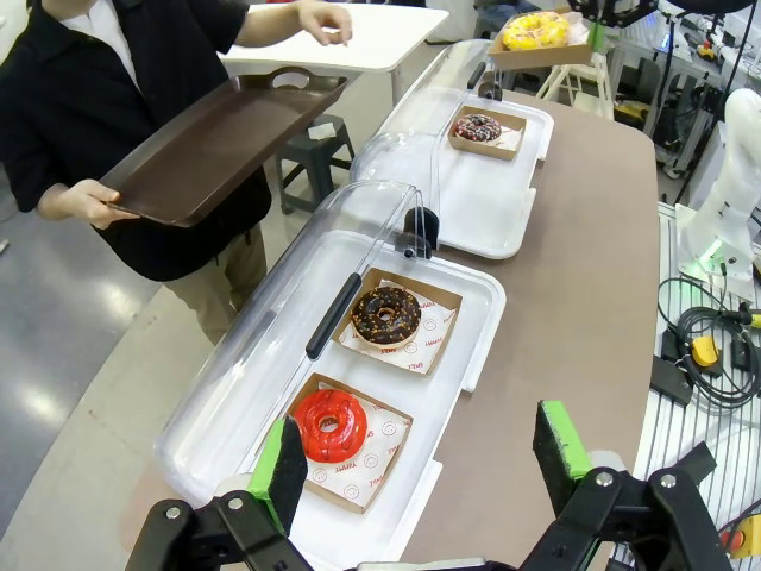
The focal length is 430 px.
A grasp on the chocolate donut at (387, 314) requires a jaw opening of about 9.6 cm.
